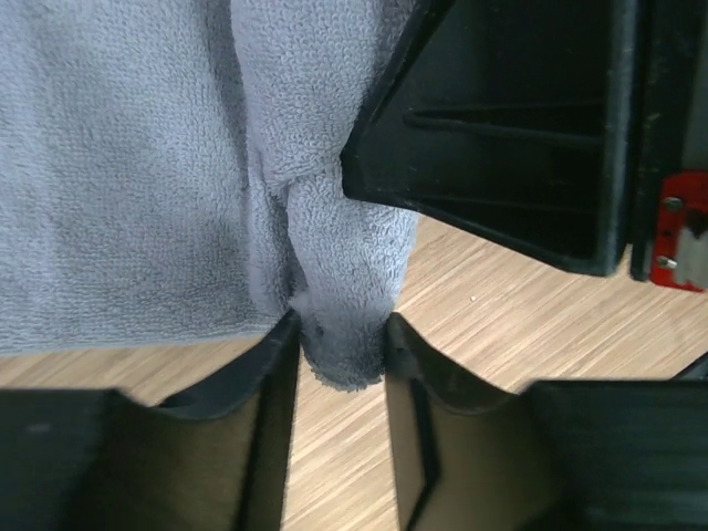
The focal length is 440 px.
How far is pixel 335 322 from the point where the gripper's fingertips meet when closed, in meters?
0.019

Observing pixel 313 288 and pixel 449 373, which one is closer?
pixel 449 373

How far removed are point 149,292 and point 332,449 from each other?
119 millimetres

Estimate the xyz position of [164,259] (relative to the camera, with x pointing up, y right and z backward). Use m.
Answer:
(0.003, -0.059, -0.135)

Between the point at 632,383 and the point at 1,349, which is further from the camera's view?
the point at 1,349

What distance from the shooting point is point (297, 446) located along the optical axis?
199mm

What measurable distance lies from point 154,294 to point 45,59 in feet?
0.232

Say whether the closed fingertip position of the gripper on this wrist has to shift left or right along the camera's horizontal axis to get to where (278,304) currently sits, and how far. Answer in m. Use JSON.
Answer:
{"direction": "left", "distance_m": 0.022}

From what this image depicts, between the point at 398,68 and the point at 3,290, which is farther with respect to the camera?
the point at 3,290

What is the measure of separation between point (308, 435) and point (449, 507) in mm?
146

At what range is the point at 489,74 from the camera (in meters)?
0.082

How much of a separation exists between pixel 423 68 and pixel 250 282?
0.087 metres

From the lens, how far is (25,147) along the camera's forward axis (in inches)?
4.65

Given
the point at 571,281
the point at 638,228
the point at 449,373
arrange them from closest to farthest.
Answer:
the point at 638,228, the point at 449,373, the point at 571,281

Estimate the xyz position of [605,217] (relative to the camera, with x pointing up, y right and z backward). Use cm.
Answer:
(0.8, 3.9, -6.8)

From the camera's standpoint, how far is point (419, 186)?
0.358 feet

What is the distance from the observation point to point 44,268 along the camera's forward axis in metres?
0.125

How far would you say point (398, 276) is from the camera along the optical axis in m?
0.133

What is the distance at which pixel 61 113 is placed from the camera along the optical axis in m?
0.118

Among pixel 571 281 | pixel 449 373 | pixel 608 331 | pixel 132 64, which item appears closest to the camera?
pixel 449 373

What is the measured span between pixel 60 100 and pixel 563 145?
12.7 cm

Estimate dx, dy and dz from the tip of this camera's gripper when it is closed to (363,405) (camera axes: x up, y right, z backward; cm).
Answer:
(-4.6, 0.7, -5.3)

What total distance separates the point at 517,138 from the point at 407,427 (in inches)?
2.26

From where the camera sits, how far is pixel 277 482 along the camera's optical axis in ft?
0.296

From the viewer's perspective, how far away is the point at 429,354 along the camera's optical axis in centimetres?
10.2

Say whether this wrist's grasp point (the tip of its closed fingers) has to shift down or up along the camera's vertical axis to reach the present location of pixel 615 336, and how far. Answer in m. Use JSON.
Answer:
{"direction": "down", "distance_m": 0.020}

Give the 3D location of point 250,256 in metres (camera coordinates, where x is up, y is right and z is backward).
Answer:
(0.004, -0.034, -0.141)
